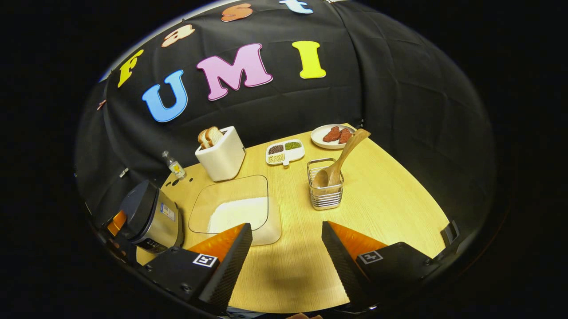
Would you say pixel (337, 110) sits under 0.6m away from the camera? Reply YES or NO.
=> NO
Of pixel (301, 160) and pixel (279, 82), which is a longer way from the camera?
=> pixel (279, 82)
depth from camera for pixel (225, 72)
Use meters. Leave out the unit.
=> 0.537
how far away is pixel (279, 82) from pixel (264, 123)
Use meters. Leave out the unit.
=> 0.285
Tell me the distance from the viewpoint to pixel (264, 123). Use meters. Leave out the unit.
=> 0.773
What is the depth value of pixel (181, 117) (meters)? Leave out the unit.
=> 0.596
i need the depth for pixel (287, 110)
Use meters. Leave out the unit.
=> 0.759
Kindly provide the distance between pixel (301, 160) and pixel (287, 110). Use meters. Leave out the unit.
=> 0.404
